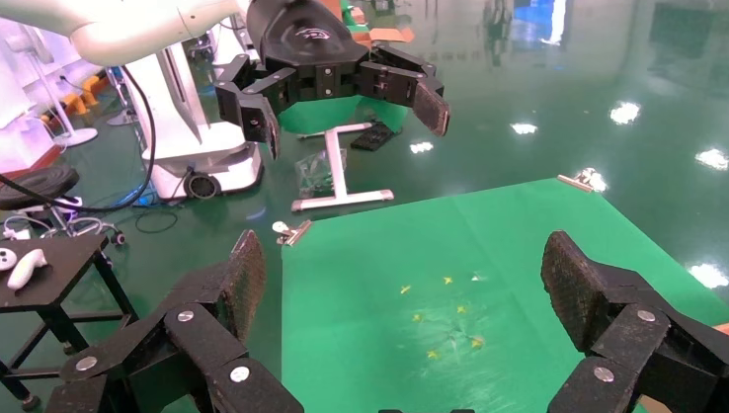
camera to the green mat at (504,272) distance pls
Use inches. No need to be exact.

26 in

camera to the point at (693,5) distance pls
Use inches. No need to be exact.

149 in

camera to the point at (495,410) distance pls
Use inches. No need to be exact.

19 in

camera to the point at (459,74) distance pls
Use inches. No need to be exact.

124 in

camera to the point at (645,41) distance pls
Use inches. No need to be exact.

129 in

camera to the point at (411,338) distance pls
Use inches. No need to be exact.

22 in

